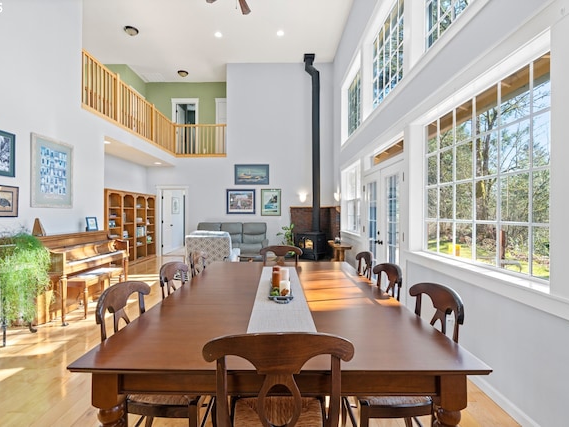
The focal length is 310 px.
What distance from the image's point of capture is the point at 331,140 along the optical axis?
8205 millimetres

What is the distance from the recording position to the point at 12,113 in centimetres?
345

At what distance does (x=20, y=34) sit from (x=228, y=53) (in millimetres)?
4837

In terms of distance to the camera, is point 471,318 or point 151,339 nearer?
point 151,339

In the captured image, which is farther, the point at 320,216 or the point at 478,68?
the point at 320,216

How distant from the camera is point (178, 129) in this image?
888 centimetres

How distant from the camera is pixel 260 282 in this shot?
2.19 metres

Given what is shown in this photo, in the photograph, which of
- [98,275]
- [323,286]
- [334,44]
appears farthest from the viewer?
[334,44]

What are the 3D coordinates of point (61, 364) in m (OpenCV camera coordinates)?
(-1.87, 1.26, 2.58)

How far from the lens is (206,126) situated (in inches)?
334

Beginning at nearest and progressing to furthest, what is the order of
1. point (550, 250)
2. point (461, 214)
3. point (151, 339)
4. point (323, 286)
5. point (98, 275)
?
point (151, 339) → point (550, 250) → point (323, 286) → point (461, 214) → point (98, 275)

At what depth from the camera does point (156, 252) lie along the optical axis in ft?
28.4

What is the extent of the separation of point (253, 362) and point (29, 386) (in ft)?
7.76

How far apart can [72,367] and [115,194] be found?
6.71 metres

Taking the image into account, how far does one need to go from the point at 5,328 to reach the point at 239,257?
4645mm

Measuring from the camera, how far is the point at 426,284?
1.63 metres

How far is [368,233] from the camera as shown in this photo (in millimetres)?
5129

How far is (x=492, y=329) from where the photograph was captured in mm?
2099

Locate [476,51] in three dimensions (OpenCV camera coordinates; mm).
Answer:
(1302, -1101, 2172)

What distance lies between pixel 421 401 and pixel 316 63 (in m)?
8.31

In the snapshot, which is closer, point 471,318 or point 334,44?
point 471,318

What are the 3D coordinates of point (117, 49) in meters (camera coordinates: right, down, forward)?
(-3.97, -3.89, 7.37)

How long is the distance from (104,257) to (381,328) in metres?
4.17
